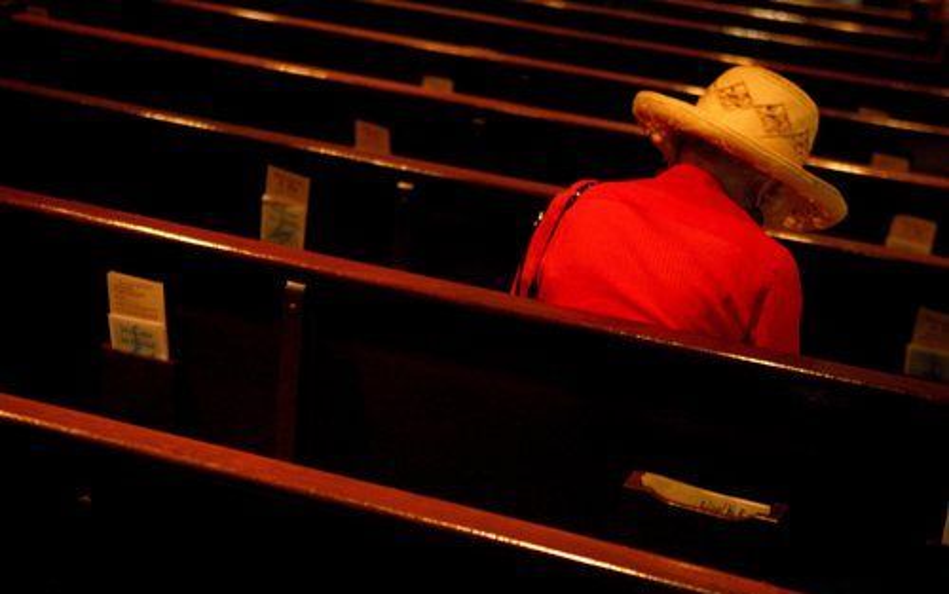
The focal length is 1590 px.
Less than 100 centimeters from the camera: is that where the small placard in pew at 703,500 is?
no
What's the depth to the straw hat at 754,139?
227 centimeters
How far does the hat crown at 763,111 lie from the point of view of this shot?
231 centimeters
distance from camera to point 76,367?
222 centimeters
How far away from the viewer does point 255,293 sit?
205 centimeters
